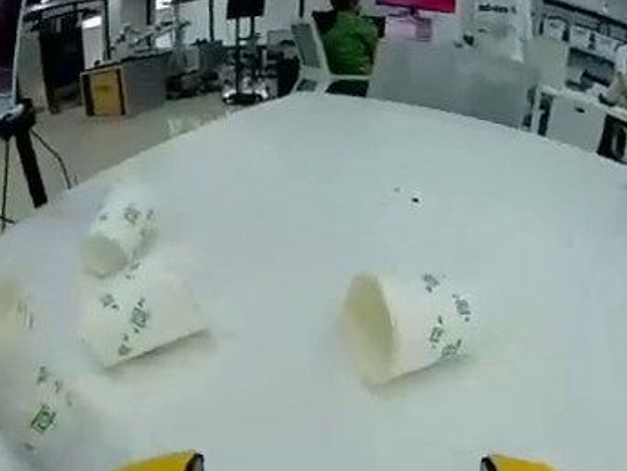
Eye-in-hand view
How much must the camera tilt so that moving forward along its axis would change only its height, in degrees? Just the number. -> 58
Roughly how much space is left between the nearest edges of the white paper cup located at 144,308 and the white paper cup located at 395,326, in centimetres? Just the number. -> 9.7
